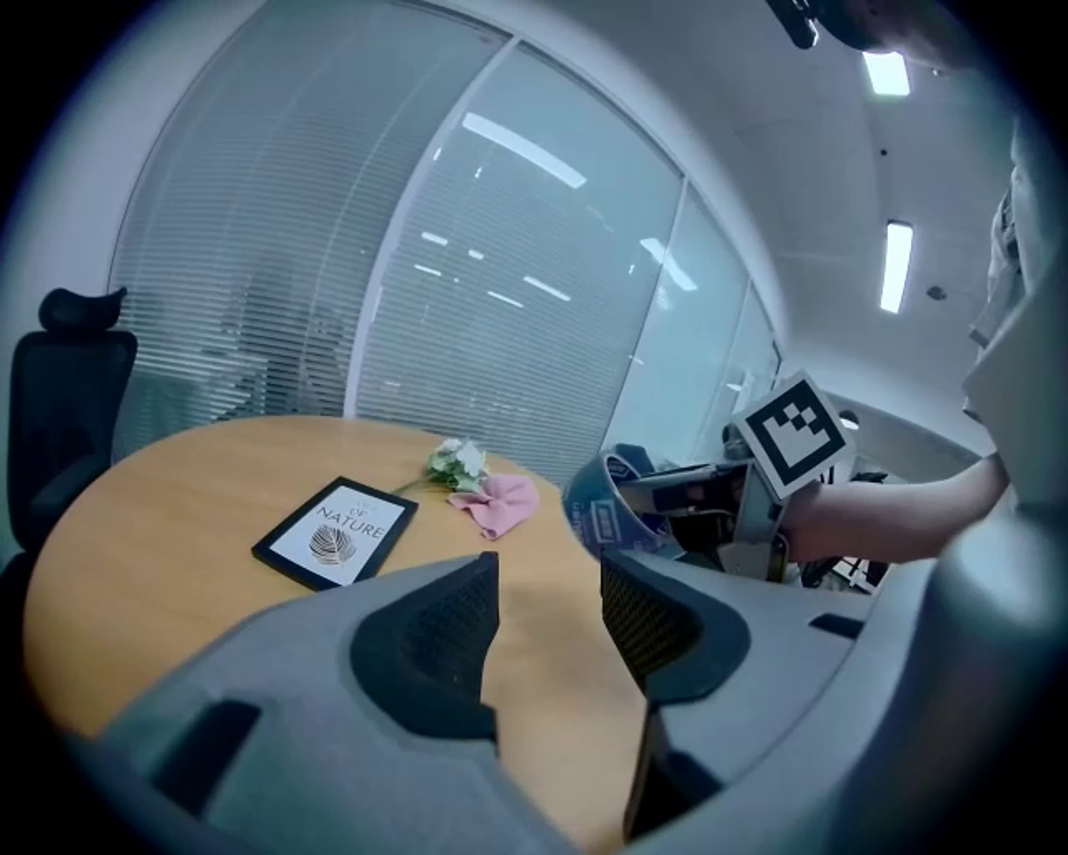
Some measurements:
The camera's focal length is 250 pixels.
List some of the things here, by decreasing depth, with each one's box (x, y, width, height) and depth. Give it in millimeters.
pink cloth: [449, 474, 90, 67], 495 mm
white flower bouquet: [427, 438, 62, 55], 489 mm

